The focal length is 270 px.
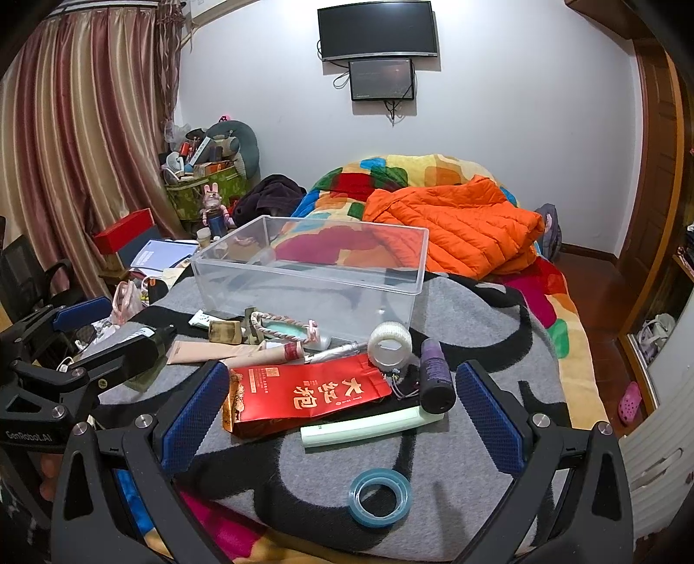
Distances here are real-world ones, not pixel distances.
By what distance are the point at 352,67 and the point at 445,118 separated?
671 mm

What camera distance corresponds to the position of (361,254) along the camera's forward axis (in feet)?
1.256

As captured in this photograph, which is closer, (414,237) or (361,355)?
(361,355)

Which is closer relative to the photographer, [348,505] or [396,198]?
[348,505]

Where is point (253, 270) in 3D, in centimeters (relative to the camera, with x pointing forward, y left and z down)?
(25.7, 8.6, -1.8)

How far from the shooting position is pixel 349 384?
0.677 feet

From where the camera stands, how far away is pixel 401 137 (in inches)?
59.97

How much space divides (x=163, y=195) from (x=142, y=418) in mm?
2101

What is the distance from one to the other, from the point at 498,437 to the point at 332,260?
0.354 meters

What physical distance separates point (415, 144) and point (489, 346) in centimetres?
165.8

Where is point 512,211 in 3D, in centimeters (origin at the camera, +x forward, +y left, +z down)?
(53.4, -41.6, -18.6)

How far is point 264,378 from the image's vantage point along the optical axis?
0.199 metres

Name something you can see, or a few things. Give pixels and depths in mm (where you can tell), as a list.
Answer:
- clear plastic bin (302, 270)
- purple bottle (436, 382): 170 mm
- pale green tube (372, 427): 169 mm
- white tape roll (391, 344): 221 mm
- red tea packet (302, 395): 195 mm
- blue tape ring (379, 495)

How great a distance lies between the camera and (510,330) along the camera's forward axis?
257 millimetres

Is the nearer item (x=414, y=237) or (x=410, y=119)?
(x=414, y=237)

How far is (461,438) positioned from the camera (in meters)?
0.167

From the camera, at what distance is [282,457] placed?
160mm

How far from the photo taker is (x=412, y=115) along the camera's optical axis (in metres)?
1.412
